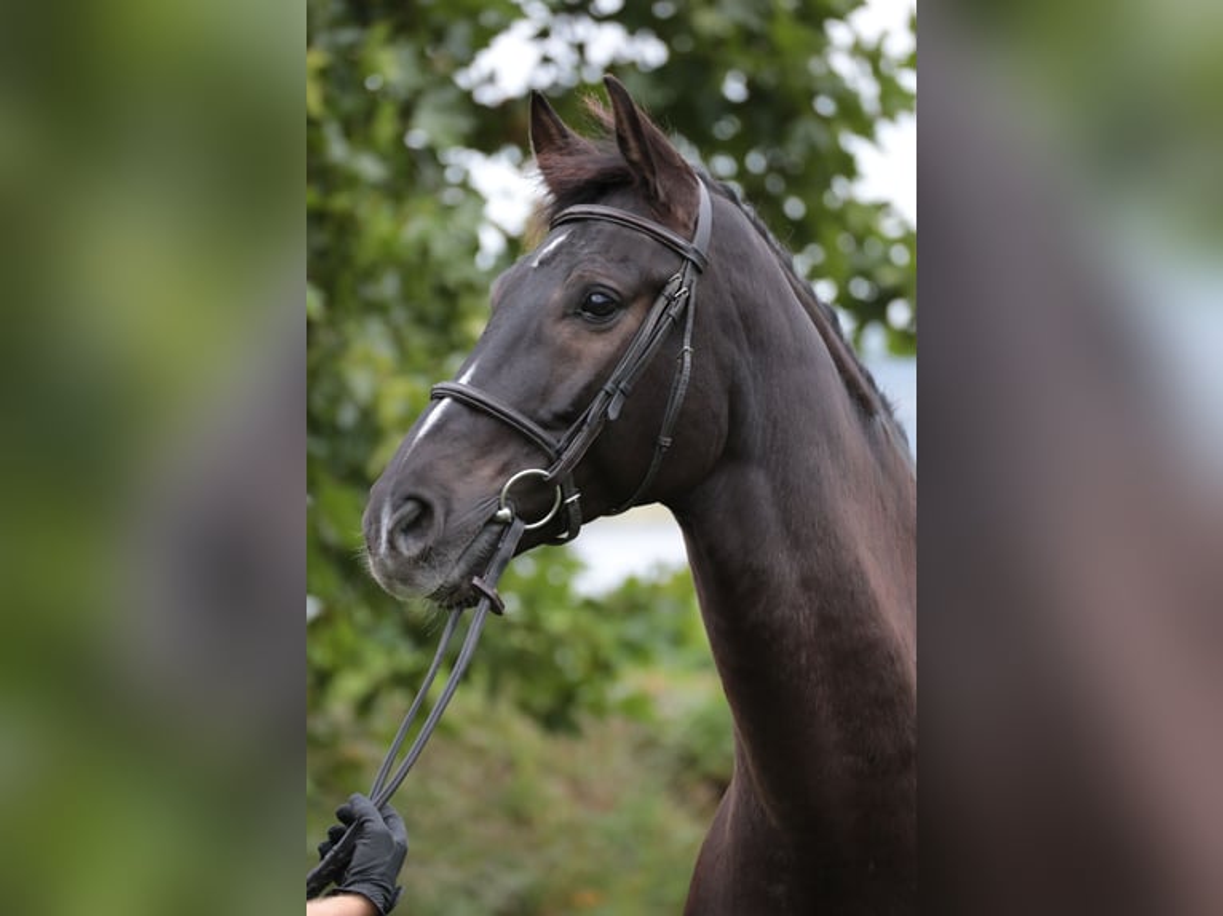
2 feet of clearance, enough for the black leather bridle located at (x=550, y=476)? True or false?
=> True
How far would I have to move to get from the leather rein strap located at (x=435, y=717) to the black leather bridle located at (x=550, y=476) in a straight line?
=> Approx. 1.1 feet
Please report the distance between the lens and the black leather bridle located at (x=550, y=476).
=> Approx. 7.7 feet
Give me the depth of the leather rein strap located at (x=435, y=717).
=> Approx. 7.2 feet
